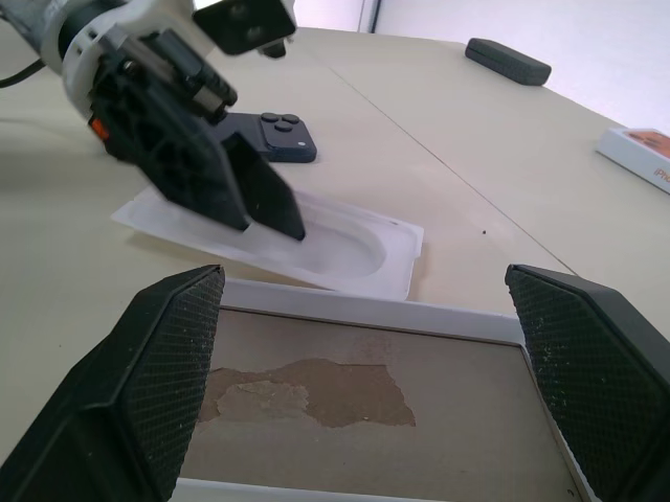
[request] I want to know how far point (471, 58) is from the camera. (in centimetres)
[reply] 76.2 centimetres
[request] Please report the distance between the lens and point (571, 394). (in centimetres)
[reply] 7.4 centimetres
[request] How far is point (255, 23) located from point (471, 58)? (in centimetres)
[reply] 69.1 centimetres
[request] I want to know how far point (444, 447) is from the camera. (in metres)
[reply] 0.166 metres
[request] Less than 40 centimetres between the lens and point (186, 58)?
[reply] yes
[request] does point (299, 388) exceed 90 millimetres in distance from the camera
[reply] yes
